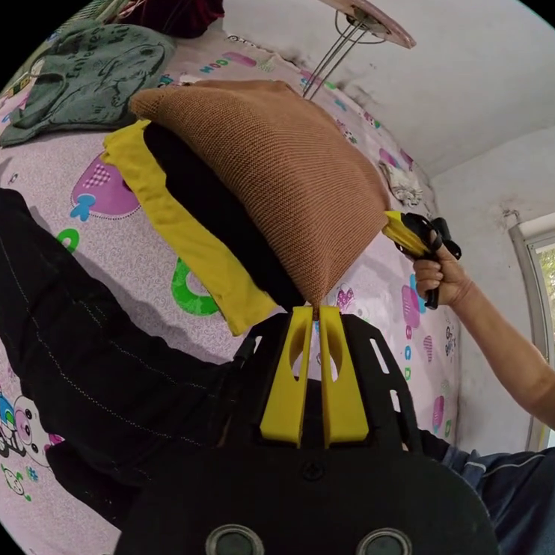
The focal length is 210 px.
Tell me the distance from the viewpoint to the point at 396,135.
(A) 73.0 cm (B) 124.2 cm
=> B
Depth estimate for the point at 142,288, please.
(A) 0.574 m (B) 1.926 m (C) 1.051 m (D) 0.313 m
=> D
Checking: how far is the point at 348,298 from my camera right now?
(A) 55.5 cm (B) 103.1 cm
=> A
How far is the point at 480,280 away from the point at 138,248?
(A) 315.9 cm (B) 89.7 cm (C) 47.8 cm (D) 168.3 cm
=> D
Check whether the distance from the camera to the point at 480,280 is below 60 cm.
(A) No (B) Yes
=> A
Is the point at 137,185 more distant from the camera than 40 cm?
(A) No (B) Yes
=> A
